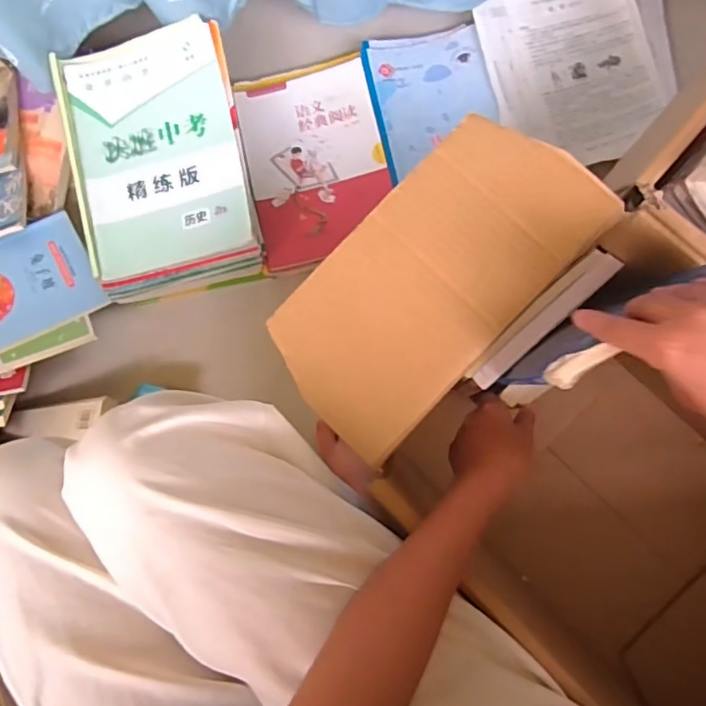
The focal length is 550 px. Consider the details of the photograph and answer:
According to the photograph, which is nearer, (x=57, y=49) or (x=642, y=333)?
(x=642, y=333)

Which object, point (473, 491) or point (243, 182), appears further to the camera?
point (243, 182)

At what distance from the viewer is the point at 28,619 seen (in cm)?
36.4

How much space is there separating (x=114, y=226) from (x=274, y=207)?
20.8cm

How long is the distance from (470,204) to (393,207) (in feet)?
0.20

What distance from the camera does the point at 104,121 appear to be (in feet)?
2.23

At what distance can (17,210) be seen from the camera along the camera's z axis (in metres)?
0.74

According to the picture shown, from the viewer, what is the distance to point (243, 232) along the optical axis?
2.143ft

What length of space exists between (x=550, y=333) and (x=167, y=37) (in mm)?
591

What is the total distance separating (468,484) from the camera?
0.41 m

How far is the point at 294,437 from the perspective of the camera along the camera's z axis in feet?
1.41

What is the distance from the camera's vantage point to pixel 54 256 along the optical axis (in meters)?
0.73

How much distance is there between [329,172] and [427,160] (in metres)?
0.33

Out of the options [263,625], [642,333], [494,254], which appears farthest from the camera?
[494,254]

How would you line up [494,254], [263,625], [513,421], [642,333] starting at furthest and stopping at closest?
1. [513,421]
2. [494,254]
3. [263,625]
4. [642,333]

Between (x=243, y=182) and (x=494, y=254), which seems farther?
(x=243, y=182)

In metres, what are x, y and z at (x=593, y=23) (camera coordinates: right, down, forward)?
(0.325, -0.446, 0.741)

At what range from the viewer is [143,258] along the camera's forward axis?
2.172 ft

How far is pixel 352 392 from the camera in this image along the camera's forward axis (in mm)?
439

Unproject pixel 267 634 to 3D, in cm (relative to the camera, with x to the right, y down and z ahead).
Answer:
(-5.4, 17.6, 35.1)

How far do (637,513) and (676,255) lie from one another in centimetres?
41.5

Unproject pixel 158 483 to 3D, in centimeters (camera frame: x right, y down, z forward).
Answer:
(-12.4, 8.2, 35.0)

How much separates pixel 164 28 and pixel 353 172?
0.30 m
